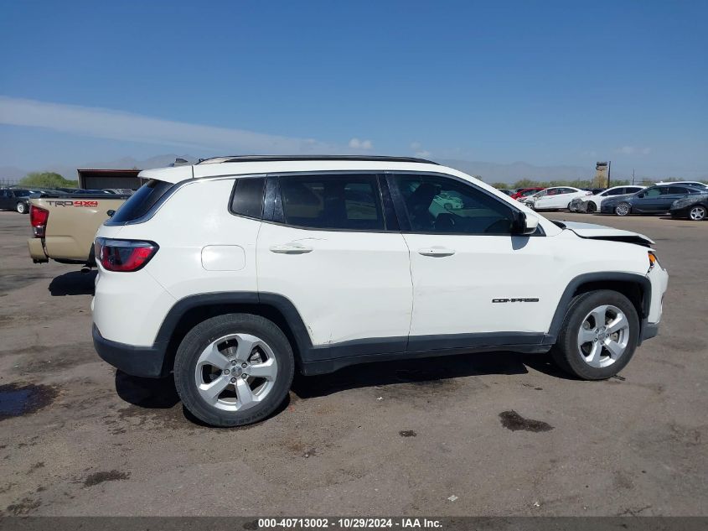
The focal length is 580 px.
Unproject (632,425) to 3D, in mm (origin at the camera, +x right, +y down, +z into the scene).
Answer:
(1996, 1148, 4137)

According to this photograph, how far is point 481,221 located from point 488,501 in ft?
7.26

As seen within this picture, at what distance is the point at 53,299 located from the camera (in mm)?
8453

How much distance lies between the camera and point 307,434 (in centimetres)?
401

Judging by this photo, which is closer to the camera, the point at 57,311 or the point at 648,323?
the point at 648,323

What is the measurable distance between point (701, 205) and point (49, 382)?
2548 cm

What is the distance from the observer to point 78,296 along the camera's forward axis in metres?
8.66

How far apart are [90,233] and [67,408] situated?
4.40m

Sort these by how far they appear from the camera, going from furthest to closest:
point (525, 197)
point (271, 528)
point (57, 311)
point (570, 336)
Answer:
point (525, 197), point (57, 311), point (570, 336), point (271, 528)

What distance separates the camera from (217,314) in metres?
4.06

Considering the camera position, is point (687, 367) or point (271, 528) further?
point (687, 367)

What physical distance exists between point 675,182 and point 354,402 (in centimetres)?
2786

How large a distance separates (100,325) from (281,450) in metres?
1.52

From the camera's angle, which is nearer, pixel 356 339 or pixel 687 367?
pixel 356 339

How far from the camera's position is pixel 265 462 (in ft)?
11.8

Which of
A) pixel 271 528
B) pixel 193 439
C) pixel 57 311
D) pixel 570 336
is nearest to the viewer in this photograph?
pixel 271 528

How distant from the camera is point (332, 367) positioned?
427 centimetres

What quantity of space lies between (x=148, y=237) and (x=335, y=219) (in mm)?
1305

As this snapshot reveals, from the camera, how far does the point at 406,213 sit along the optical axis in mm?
4402

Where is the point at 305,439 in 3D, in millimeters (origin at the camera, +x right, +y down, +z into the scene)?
(-332, 1184, 3936)

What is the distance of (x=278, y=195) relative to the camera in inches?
164

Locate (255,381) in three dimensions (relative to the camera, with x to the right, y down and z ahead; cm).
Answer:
(-73, 86, 427)

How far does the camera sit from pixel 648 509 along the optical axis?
3109 millimetres
